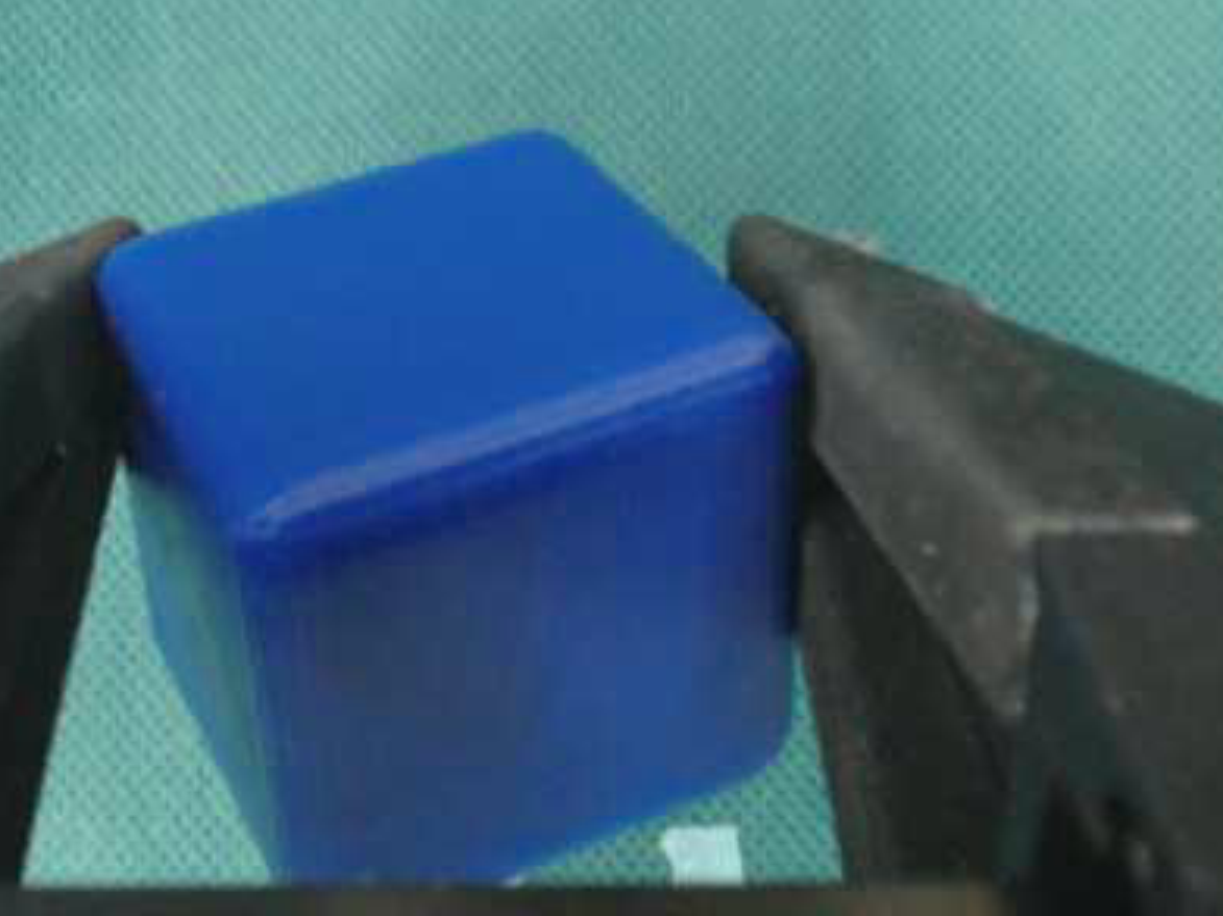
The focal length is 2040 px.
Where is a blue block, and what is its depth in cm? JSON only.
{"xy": [461, 495], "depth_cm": 11.6}
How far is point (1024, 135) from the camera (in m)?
0.218
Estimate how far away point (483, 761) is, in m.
0.125
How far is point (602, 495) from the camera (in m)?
0.120
